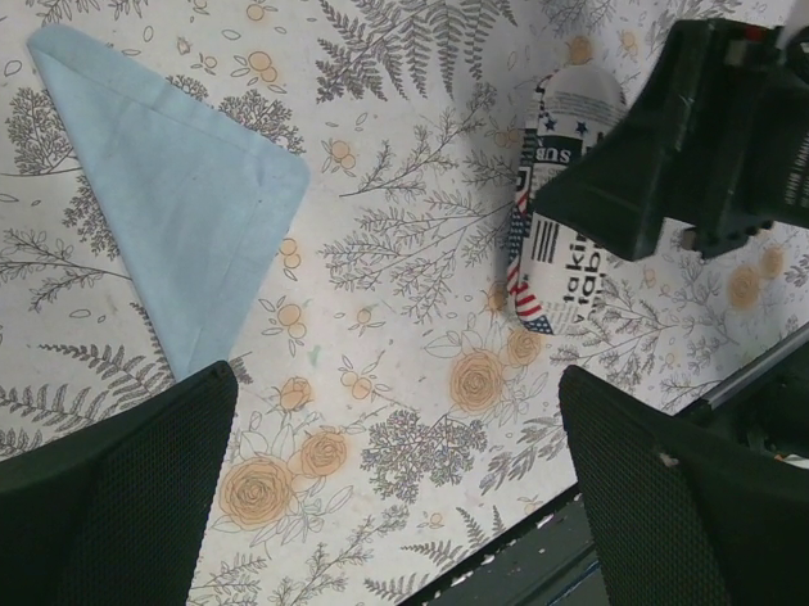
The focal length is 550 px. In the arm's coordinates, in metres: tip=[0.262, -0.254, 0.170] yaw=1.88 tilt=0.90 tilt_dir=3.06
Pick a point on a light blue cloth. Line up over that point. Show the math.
Light blue cloth: pixel (198, 185)
Going straight down, the gripper lands at: (274, 320)
Gap right in the image ≈ -0.037 m
Gap up in the image ≈ 0.069 m
Image right, in the arm's axes = (cos(yaw), sin(yaw)) = (cos(1.88), sin(1.88)) = (-0.304, 0.953)
Image up, in the arm's axes = (-sin(yaw), cos(yaw)) = (-0.953, -0.304)
Move = gap right × image right + gap up × image up = -0.037 × (-0.304, 0.953) + 0.069 × (-0.953, -0.304) = (-0.055, -0.056) m
Target = tip + move = (0.262, -0.254) + (-0.055, -0.056) = (0.207, -0.310) m
Length of the move = √((-0.055)² + (-0.056)²) = 0.078 m
Lined up already (within 0.02 m)? 0.078 ≥ 0.02, so no
